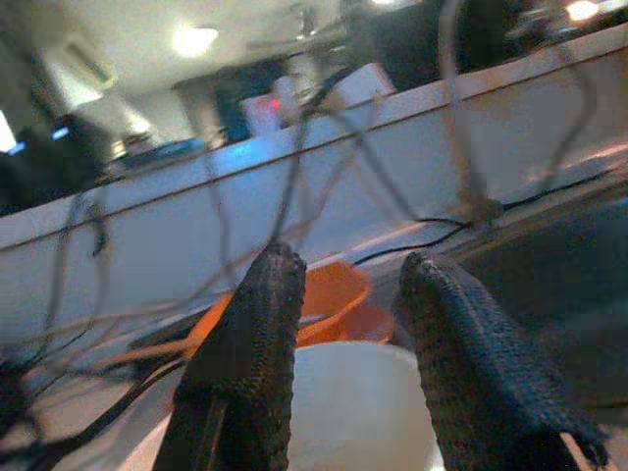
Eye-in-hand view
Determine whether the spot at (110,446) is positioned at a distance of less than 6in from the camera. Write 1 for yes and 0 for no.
0

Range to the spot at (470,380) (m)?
0.064m

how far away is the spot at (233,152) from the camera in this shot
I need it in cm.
53.7cm

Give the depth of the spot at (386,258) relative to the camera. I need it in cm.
60.4cm

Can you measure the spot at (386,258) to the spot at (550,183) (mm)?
322mm

